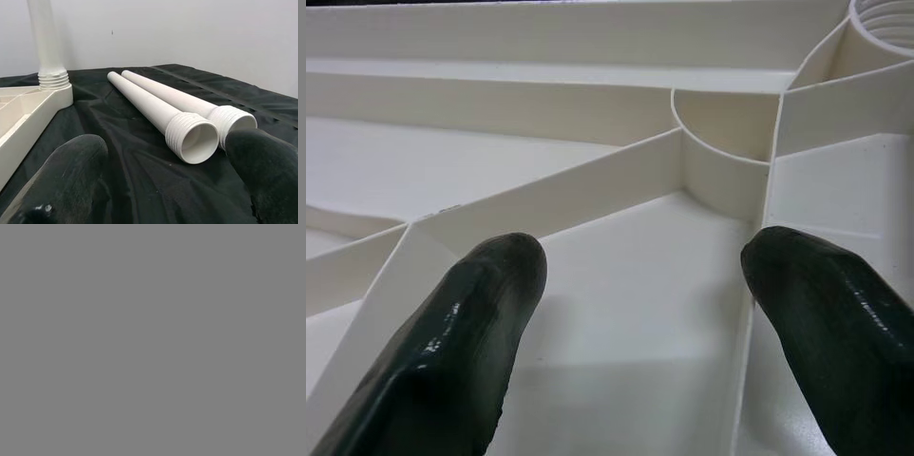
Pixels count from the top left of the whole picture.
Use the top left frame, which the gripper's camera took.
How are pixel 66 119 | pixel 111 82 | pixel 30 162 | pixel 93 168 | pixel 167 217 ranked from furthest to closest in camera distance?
pixel 111 82
pixel 66 119
pixel 30 162
pixel 167 217
pixel 93 168

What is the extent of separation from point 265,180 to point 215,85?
0.44 m

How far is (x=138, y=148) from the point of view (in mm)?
236

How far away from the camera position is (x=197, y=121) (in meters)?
0.20

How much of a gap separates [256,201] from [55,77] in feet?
1.16

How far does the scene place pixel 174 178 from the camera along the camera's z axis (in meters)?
0.19

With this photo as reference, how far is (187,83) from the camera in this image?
20.17 inches

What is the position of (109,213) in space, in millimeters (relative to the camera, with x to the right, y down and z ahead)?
(-28, 71, 157)

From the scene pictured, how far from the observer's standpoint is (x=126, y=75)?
47.3 centimetres

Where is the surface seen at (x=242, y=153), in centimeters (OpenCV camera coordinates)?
(3.6, 1.6, 8.6)

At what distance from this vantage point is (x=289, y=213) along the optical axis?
2.45 inches

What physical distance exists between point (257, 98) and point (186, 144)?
257 millimetres

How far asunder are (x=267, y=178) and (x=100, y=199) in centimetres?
13.1

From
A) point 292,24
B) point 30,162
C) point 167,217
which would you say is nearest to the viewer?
point 167,217

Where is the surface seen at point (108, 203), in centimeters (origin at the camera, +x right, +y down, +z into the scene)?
(-3.0, 6.7, 16.6)

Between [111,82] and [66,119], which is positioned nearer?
[66,119]

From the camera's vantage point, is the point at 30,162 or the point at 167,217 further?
the point at 30,162

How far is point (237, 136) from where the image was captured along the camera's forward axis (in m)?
0.09

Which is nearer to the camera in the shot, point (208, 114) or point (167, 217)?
point (167, 217)

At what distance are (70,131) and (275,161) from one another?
268mm

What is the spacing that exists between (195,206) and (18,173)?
0.17 m

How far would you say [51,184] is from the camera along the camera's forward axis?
0.06m

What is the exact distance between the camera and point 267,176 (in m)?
0.07
